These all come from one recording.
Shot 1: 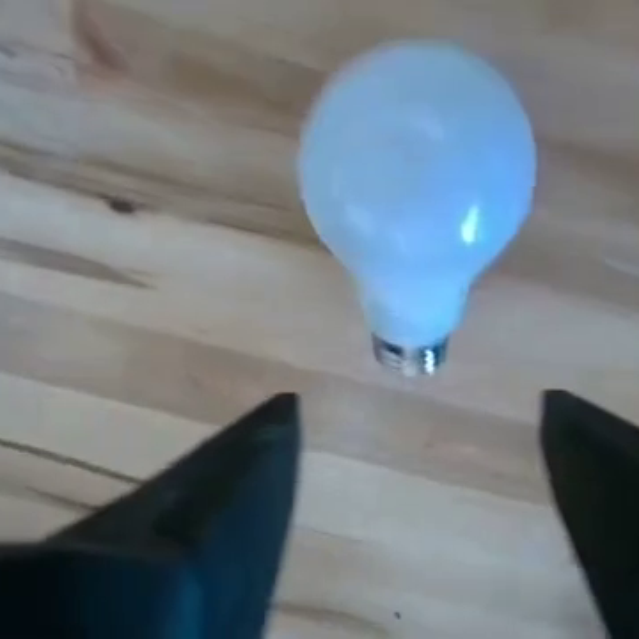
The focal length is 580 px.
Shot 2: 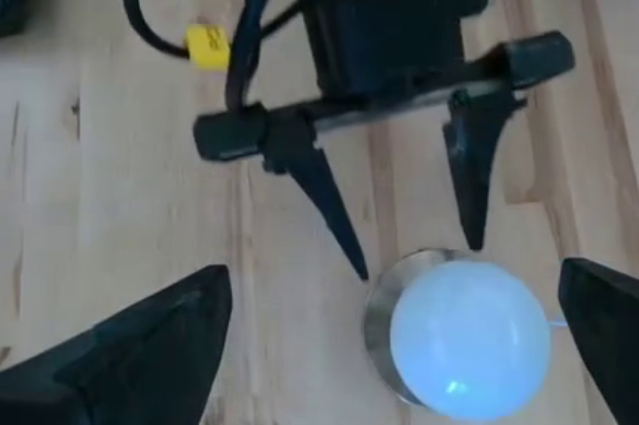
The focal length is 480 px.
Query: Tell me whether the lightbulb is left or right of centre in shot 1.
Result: Right
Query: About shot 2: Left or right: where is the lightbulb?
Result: Right
